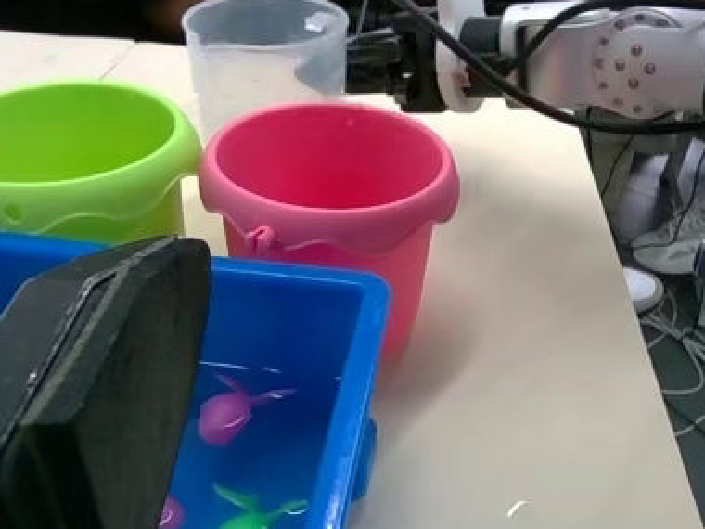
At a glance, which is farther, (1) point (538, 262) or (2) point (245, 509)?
(1) point (538, 262)

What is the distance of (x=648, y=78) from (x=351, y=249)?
180 millimetres

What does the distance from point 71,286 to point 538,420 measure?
27.3cm

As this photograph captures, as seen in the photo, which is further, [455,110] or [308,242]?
[455,110]

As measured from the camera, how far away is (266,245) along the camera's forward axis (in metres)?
0.286

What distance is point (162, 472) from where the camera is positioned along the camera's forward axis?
0.081 metres

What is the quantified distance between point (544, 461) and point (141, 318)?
0.255 meters

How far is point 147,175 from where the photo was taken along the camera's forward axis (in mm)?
308

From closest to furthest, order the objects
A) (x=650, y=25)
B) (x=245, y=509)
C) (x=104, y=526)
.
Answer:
(x=104, y=526), (x=245, y=509), (x=650, y=25)

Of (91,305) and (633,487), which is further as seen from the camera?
(633,487)

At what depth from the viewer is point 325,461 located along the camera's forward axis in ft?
0.633

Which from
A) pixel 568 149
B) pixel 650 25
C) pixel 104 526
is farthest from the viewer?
pixel 568 149

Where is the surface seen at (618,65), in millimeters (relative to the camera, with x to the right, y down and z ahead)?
(133, -99, 359)

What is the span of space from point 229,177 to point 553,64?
0.178 meters

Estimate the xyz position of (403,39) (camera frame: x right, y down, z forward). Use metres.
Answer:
(0.028, -0.121, 0.401)

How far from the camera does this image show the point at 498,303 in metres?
0.371

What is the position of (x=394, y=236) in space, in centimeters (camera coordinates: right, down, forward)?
(1.7, -1.1, 29.0)

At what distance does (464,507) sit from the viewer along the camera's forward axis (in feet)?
0.898

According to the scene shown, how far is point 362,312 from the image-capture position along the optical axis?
24.8cm

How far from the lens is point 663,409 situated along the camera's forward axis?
318mm

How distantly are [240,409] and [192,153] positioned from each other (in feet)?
0.382

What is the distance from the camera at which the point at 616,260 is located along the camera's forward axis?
0.389 meters

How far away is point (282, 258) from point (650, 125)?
213 millimetres
